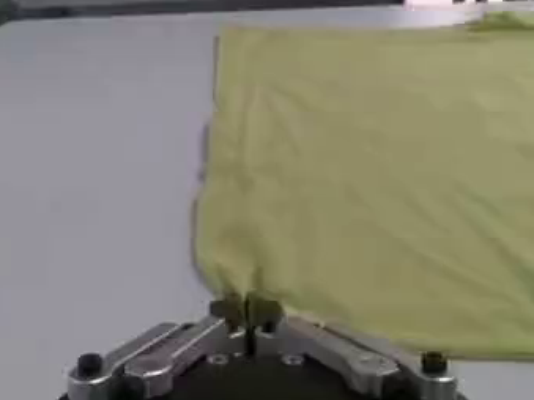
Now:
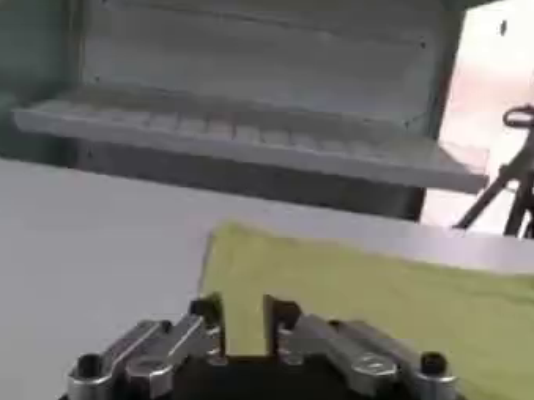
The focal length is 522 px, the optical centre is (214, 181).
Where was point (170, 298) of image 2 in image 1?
[200, 77]
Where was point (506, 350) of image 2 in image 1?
[440, 67]
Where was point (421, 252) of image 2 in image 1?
[383, 23]
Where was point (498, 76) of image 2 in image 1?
out of view
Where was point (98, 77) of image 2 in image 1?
out of view
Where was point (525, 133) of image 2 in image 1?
out of view
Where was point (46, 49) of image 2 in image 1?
out of view
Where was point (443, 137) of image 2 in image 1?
out of view
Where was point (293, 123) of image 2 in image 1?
out of view
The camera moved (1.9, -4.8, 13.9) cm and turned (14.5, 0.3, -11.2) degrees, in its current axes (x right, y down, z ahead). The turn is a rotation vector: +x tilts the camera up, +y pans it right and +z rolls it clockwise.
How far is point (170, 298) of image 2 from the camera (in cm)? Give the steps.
Same point in image 1: (200, 77)
Lens distortion: small
Without the rotation = (200, 77) rotated by (-14.5, -0.3, 11.2) degrees = (205, 209)
Parallax in y = 209 - 298 = -89 px
Pixels from centre = 209 - 181 = 28 px
Depth = (focal length × move down - pixels from centre × move ahead) / parallax = (522 × (-4.8) - 28 × 13.9) / (-89) = (-2505.6 - 389.2) / (-89) = -2894.8 / (-89) = 32.5 cm
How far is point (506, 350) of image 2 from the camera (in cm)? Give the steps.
Same point in image 1: (440, 67)
Lens distortion: small
Without the rotation = (440, 67) rotated by (-14.5, -0.3, 11.2) degrees = (439, 245)
Parallax in y = 245 - 350 = -105 px
Pixels from centre = 245 - 181 = 64 px
Depth = (focal length × move down - pixels from centre × move ahead) / parallax = (522 × (-4.8) - 64 × 13.9) / (-105) = (-2505.6 - 889.6) / (-105) = -3395.2 / (-105) = 32.3 cm
